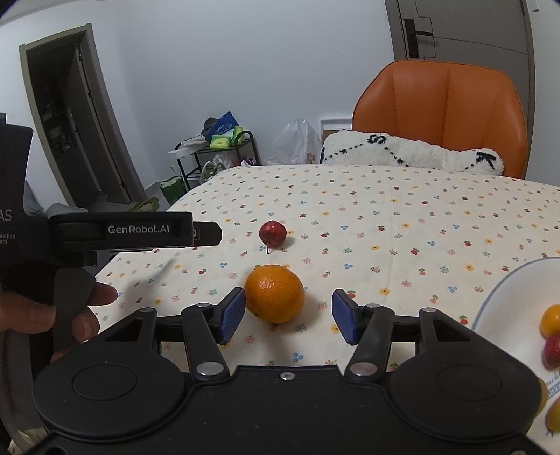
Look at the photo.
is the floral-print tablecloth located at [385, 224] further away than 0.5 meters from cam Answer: Nope.
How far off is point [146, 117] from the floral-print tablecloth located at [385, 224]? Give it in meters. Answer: It comes to 2.562 meters.
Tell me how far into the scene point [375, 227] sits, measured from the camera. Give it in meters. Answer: 0.251 meters or so.
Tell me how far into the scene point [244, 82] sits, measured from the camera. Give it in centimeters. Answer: The depth is 156.4 centimeters.
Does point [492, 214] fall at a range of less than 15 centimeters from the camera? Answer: Nope.
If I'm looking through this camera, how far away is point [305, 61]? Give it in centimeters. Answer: It's roughly 134.4 centimeters from the lens.
